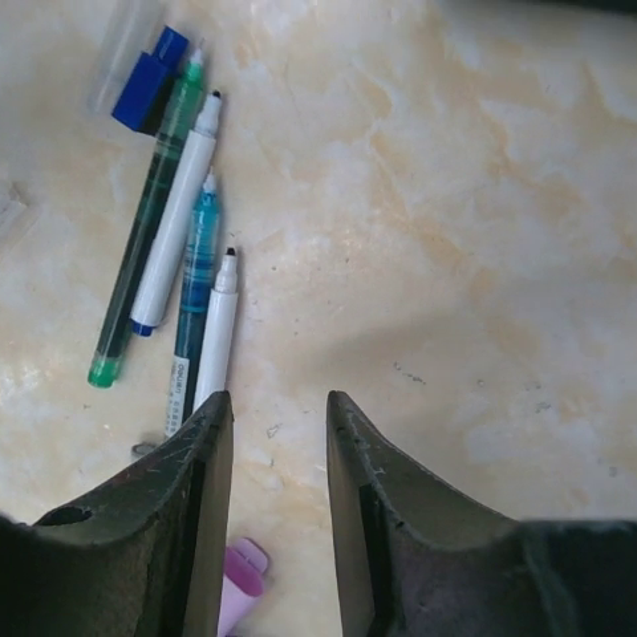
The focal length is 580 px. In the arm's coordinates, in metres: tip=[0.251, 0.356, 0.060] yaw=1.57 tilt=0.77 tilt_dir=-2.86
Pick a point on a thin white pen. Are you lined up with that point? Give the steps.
Thin white pen: pixel (223, 297)
Going straight down, the gripper lands at: (317, 366)
Offset right in the picture ~ -0.031 m
Offset up in the picture ~ 0.023 m
Picture right, in the arm's axes = (cos(yaw), sin(yaw)) = (cos(1.57), sin(1.57)) = (0.001, 1.000)
Picture up, in the arm's axes = (-sin(yaw), cos(yaw)) = (-1.000, 0.001)
Move = offset right * picture right + offset up * picture up = -0.031 * (0.001, 1.000) + 0.023 * (-1.000, 0.001) = (-0.023, -0.031) m
Goal = tip + move = (0.251, 0.356) + (-0.023, -0.031) = (0.228, 0.325) m
Distance to move = sqrt((-0.023)**2 + (-0.031)**2) = 0.039 m
Lined up (within 0.02 m)? 0.039 >= 0.02, so no
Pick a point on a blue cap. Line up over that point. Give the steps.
Blue cap: pixel (145, 93)
Going straight down, the gripper lands at: (317, 366)
Offset right in the picture ~ -0.054 m
Offset up in the picture ~ 0.087 m
Picture right, in the arm's axes = (cos(yaw), sin(yaw)) = (cos(1.57), sin(1.57)) = (0.001, 1.000)
Picture up, in the arm's axes = (-sin(yaw), cos(yaw)) = (-1.000, 0.001)
Move = offset right * picture right + offset up * picture up = -0.054 * (0.001, 1.000) + 0.087 * (-1.000, 0.001) = (-0.087, -0.054) m
Goal = tip + move = (0.251, 0.356) + (-0.087, -0.054) = (0.164, 0.302) m
Distance to move = sqrt((-0.087)**2 + (-0.054)**2) = 0.102 m
Lined up before moving (within 0.02 m)? 0.102 >= 0.02, so no
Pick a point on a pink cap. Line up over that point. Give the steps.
Pink cap: pixel (247, 558)
Going straight down, the gripper lands at: (317, 366)
Offset right in the picture ~ -0.025 m
Offset up in the picture ~ -0.073 m
Picture right, in the arm's axes = (cos(yaw), sin(yaw)) = (cos(1.57), sin(1.57)) = (0.001, 1.000)
Picture up, in the arm's axes = (-sin(yaw), cos(yaw)) = (-1.000, 0.001)
Move = offset right * picture right + offset up * picture up = -0.025 * (0.001, 1.000) + (-0.073) * (-1.000, 0.001) = (0.073, -0.025) m
Goal = tip + move = (0.251, 0.356) + (0.073, -0.025) = (0.324, 0.331) m
Distance to move = sqrt(0.073**2 + (-0.025)**2) = 0.077 m
Lined up before moving (within 0.02 m)? 0.077 >= 0.02, so no
